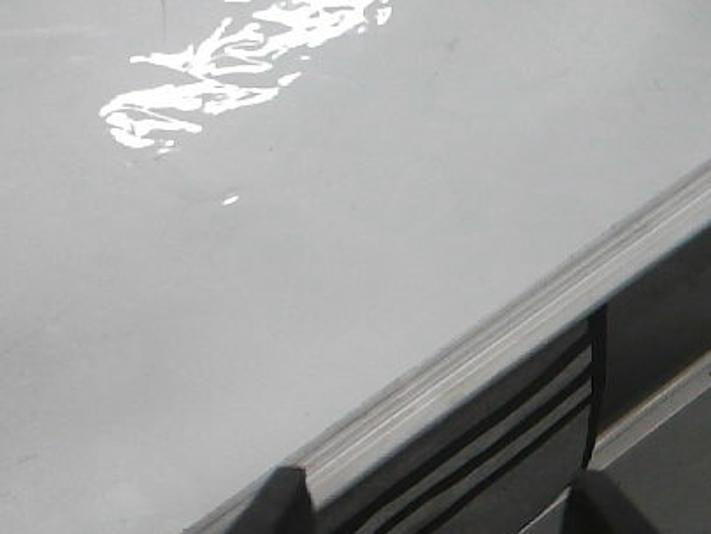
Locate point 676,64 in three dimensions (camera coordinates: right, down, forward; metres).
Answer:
(0.103, -0.065, 0.273)

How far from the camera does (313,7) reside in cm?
23.2

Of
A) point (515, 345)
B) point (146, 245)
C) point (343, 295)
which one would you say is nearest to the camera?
point (146, 245)

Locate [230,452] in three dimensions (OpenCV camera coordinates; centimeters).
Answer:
(-3.5, 5.3, 25.1)

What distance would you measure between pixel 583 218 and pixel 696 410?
35.55 inches

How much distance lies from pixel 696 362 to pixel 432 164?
1.573 ft

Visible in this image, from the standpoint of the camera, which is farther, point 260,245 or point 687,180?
point 687,180

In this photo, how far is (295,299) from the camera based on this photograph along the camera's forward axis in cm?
24.8

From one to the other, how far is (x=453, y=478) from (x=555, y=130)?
22.5cm

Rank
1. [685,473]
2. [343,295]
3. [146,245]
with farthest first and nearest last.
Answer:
[685,473] → [343,295] → [146,245]

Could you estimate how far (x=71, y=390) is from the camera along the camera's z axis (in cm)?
23.4

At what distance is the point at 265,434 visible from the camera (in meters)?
0.25

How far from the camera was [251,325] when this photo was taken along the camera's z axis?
245 millimetres

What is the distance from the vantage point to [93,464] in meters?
0.24

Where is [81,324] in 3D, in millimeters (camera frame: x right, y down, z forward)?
(-70, 15, 231)

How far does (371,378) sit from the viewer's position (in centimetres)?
26.3

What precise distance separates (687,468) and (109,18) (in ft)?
3.28

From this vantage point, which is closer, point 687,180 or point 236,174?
point 236,174

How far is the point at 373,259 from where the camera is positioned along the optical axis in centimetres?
25.3

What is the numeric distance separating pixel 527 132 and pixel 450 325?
0.06 meters

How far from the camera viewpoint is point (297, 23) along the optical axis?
0.23 m
